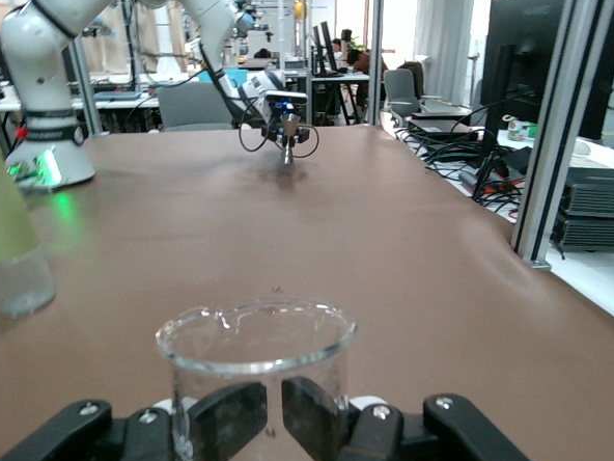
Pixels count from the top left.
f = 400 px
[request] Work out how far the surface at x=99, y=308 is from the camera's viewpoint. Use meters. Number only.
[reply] 0.553
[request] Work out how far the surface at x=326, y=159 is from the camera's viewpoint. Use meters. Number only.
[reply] 1.241
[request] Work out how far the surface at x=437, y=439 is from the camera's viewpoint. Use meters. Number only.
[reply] 0.099
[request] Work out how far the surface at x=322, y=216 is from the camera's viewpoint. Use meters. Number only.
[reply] 0.837
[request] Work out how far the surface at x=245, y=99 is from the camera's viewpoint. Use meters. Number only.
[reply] 1.168
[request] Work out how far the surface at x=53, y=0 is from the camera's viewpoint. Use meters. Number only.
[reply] 0.828
